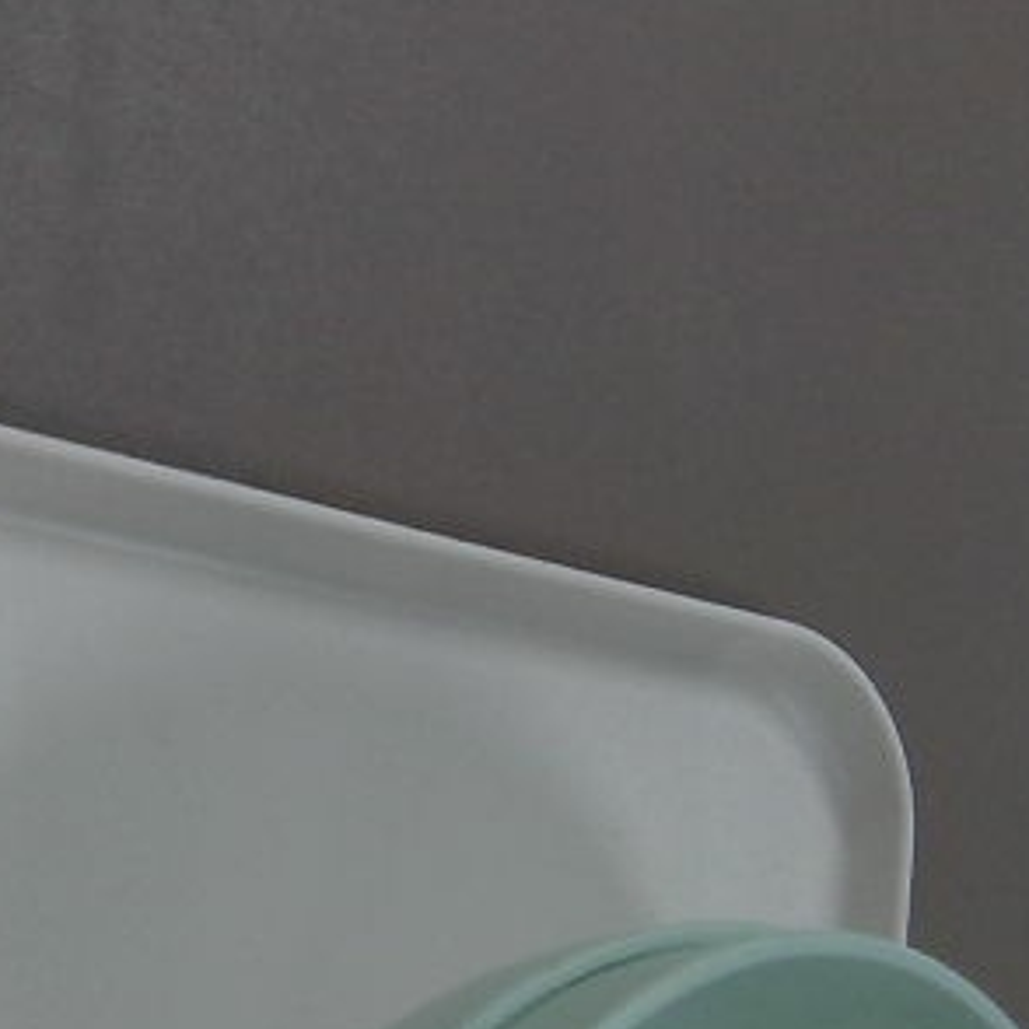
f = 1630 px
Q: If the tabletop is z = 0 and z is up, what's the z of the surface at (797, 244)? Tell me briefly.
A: Its height is 0.0 cm.
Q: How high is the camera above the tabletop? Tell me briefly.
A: The camera is at 21.3 cm.
